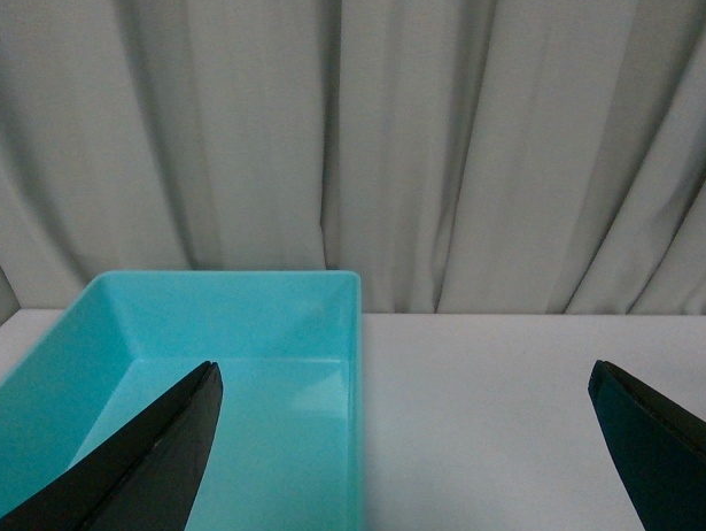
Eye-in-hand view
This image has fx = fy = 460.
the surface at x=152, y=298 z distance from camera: 17 inches.
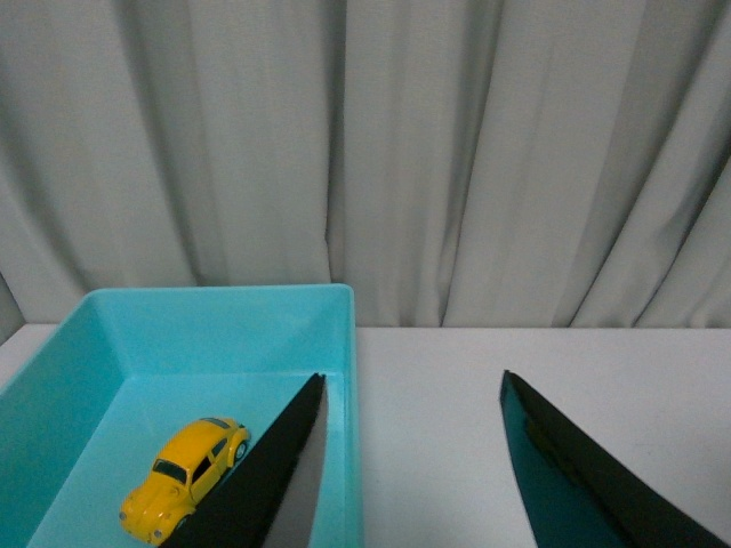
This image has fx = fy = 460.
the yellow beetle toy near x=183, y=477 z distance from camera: 13 inches.
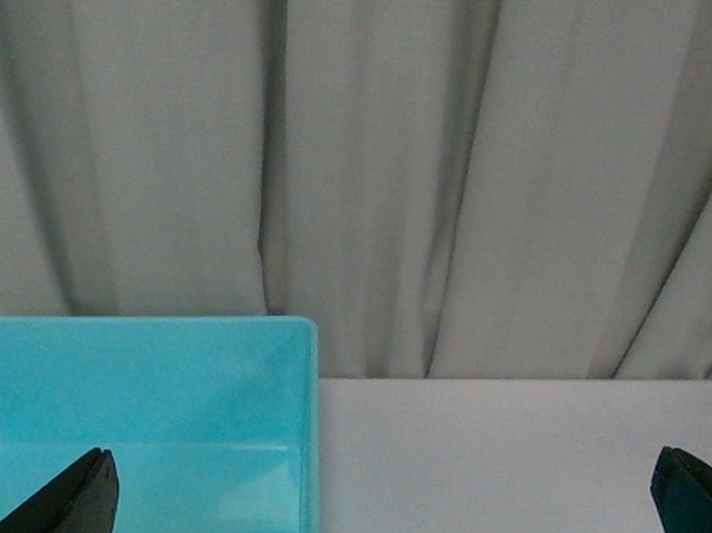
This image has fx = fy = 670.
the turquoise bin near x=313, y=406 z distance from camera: 14 inches.
